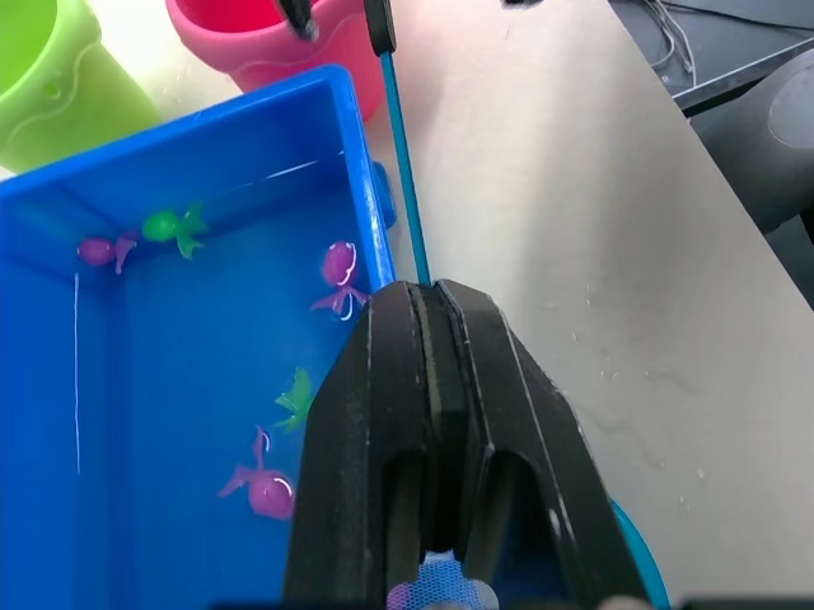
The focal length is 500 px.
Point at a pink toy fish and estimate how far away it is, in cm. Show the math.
Pixel: (340, 272)
Opposite edges: (336, 313), (354, 247)
Apparent span = sqrt((354 - 336)**2 + (313 - 247)**2) = 68 px
Real span ~ 3.8 cm
Depth = focal length * real span / apparent span = 500 * 3.8 / 68 = 27.9 cm
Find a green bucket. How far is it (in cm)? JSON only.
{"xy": [69, 101], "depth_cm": 26.8}
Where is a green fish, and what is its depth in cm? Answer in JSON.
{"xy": [162, 225], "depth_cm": 28.1}
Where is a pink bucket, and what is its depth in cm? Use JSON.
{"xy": [244, 38], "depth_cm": 24.1}
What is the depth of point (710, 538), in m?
0.212
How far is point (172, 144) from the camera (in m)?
0.238
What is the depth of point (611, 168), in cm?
28.5
